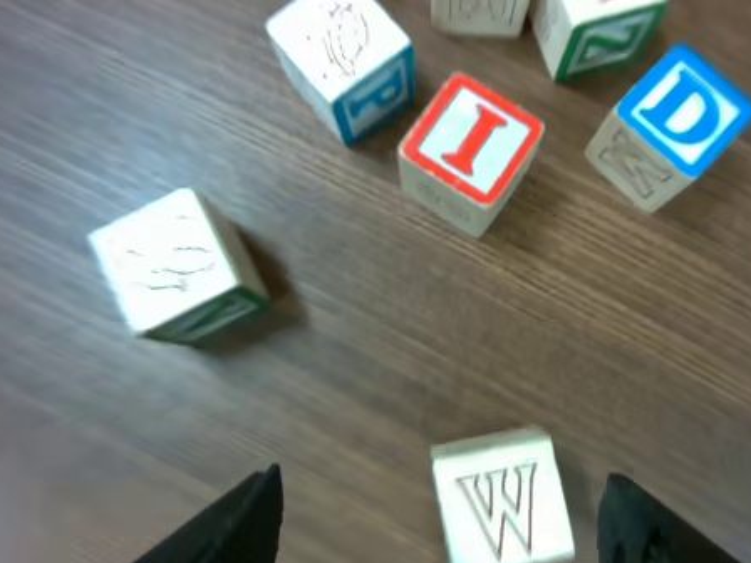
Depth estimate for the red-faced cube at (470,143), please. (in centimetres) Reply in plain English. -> Estimated at 14.9 centimeters.
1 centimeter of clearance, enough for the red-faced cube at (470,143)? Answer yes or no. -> no
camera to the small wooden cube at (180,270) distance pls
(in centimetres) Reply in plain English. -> Somewhere near 14.0 centimeters.
